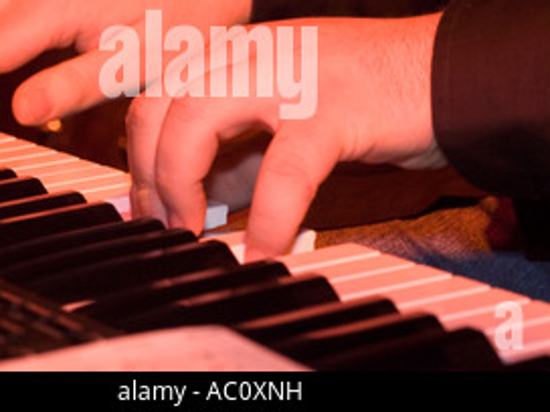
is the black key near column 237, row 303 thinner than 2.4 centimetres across yep
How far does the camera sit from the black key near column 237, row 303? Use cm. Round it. 72 centimetres
